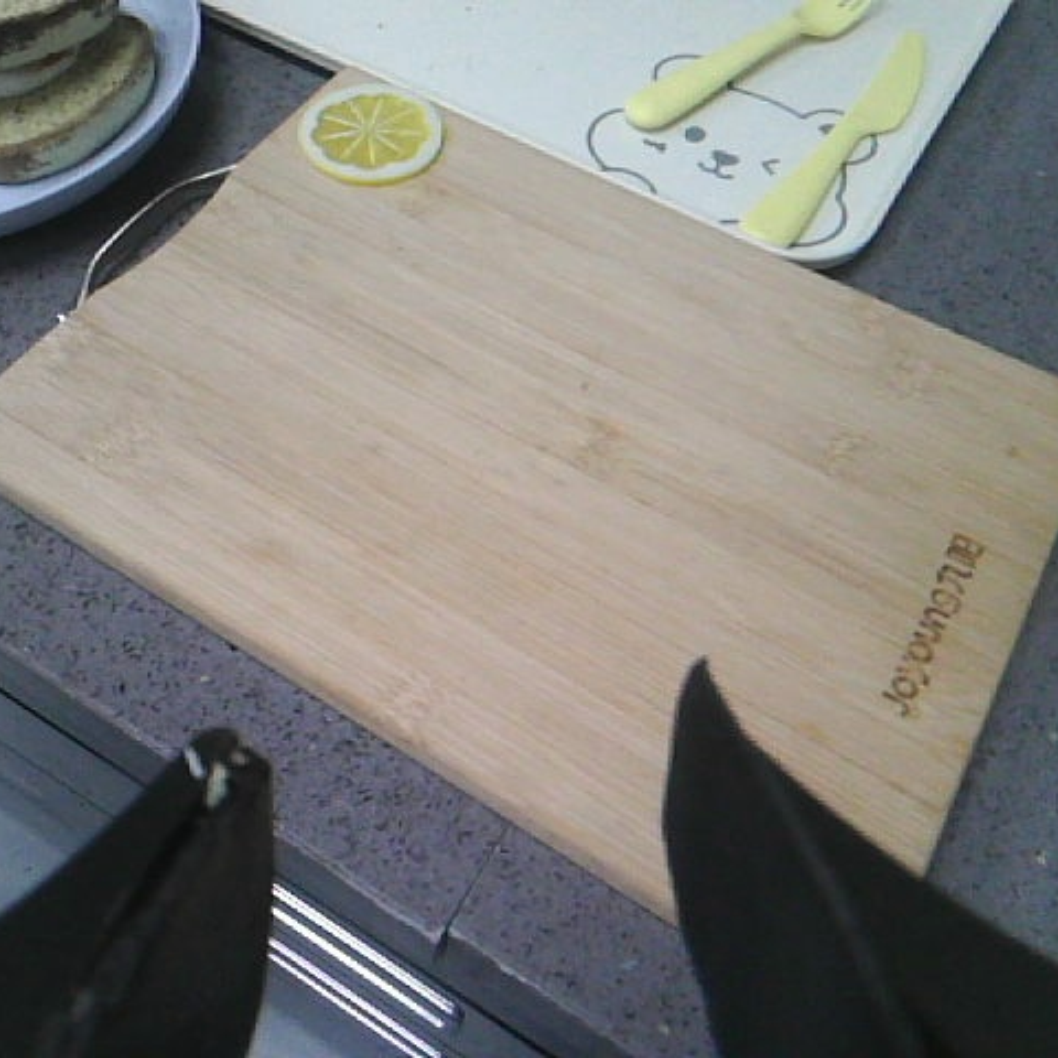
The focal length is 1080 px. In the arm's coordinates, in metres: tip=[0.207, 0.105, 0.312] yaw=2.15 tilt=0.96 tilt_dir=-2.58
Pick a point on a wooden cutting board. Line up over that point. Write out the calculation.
Wooden cutting board: pixel (488, 441)
Going straight down, the gripper lands: below the picture
Error right in the picture ≈ 0.015 m
Error up in the picture ≈ 0.187 m
Picture right, in the arm's axes = (cos(yaw), sin(yaw)) = (cos(2.15), sin(2.15)) = (-0.547, 0.837)
Picture up, in the arm's axes = (-sin(yaw), cos(yaw)) = (-0.837, -0.547)
Move = error right · picture right + error up · picture up = 0.015 · (-0.547, 0.837) + 0.187 · (-0.837, -0.547) = (-0.165, -0.090) m
New position = tip + move = (0.207, 0.105) + (-0.165, -0.090) = (0.042, 0.015) m
Distance to move = √((-0.165)² + (-0.090)²) = 0.188 m
Lined up before moving (within 0.02 m)? 0.188 ≥ 0.02, so no
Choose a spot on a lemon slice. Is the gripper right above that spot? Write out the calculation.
Lemon slice: pixel (366, 133)
Going straight down, the gripper lands: below the picture
Error right in the picture ≈ -0.030 m
Error up in the picture ≈ 0.338 m
Picture right, in the arm's axes = (cos(yaw), sin(yaw)) = (cos(2.15), sin(2.15)) = (-0.547, 0.837)
Picture up, in the arm's axes = (-sin(yaw), cos(yaw)) = (-0.837, -0.547)
Move = error right · picture right + error up · picture up = -0.030 · (-0.547, 0.837) + 0.338 · (-0.837, -0.547) = (-0.266, -0.210) m
New position = tip + move = (0.207, 0.105) + (-0.266, -0.210) = (-0.059, -0.105) m
Distance to move = √((-0.266)² + (-0.210)²) = 0.339 m
Lined up (within 0.02 m)? 0.339 ≥ 0.02, so no
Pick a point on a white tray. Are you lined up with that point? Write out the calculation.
White tray: pixel (547, 71)
Going straight down, the gripper lands: below the picture
Error right in the picture ≈ 0.049 m
Error up in the picture ≈ 0.404 m
Picture right, in the arm's axes = (cos(yaw), sin(yaw)) = (cos(2.15), sin(2.15)) = (-0.547, 0.837)
Picture up, in the arm's axes = (-sin(yaw), cos(yaw)) = (-0.837, -0.547)
Move = error right · picture right + error up · picture up = 0.049 · (-0.547, 0.837) + 0.404 · (-0.837, -0.547) = (-0.365, -0.180) m
New position = tip + move = (0.207, 0.105) + (-0.365, -0.180) = (-0.158, -0.075) m
Distance to move = √((-0.365)² + (-0.180)²) = 0.407 m
Lined up (within 0.02 m)? 0.407 ≥ 0.02, so no
